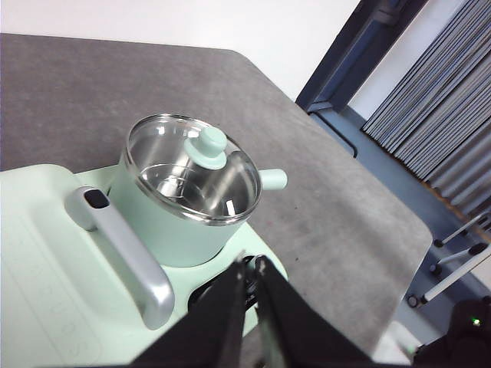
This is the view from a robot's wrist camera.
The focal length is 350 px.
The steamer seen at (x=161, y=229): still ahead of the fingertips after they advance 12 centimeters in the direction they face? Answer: yes
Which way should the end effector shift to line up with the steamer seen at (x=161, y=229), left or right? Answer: left
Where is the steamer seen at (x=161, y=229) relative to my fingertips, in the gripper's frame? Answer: left 9.0 centimeters; down 9.1 centimeters; forward 20.2 centimeters
